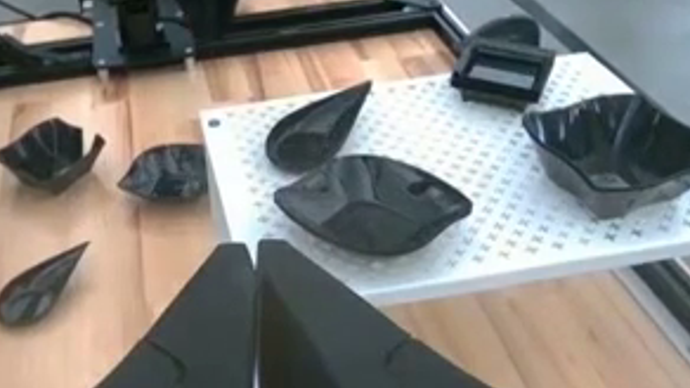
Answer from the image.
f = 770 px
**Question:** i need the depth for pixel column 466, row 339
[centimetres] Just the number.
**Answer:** 59.7

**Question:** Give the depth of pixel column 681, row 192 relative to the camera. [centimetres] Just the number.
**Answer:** 50.0

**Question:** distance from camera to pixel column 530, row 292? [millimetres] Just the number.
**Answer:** 637

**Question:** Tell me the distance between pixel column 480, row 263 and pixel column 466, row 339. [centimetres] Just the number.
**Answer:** 14.7

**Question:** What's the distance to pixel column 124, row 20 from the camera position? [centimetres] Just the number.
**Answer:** 89.4

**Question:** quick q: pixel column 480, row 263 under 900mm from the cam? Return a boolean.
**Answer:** True

